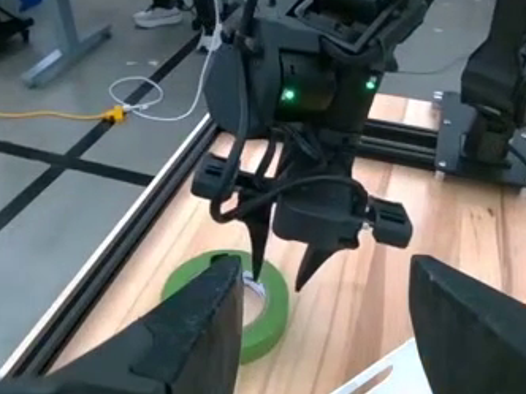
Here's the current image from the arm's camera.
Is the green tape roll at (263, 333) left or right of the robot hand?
Left.
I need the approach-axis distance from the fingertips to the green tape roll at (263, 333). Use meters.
Approx. 0.288 m.
